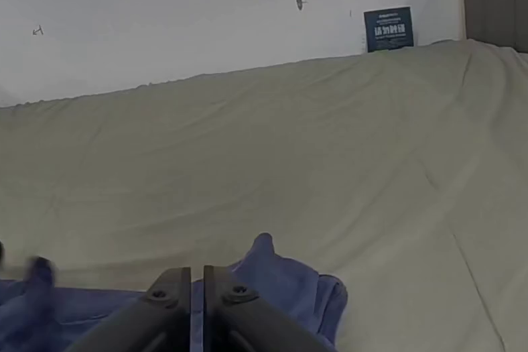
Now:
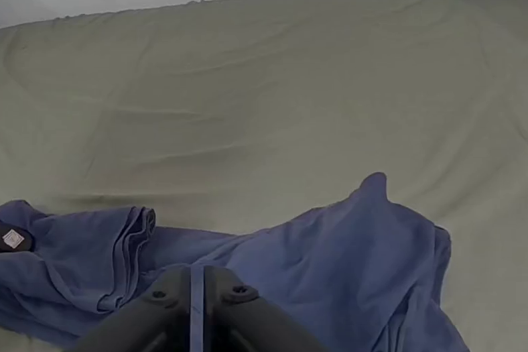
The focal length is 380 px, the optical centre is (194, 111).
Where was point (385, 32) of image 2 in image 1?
[312, 102]
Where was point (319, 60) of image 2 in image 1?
[248, 135]
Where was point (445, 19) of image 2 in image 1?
[372, 81]
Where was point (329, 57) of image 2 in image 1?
[257, 131]
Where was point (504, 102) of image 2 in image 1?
[417, 154]
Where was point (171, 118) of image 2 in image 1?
[112, 198]
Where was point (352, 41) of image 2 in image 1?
[280, 114]
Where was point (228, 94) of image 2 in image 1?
[163, 174]
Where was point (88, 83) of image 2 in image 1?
[43, 168]
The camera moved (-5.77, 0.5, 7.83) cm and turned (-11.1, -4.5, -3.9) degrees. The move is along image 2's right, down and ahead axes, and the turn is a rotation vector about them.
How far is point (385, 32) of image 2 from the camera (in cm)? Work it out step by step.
Same point in image 1: (312, 102)
Lens distortion: too large to triangulate
Estimated depth ~ 71.3 cm
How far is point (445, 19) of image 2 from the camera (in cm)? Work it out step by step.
Same point in image 1: (372, 81)
Lens distortion: too large to triangulate
Estimated depth ~ 72.2 cm
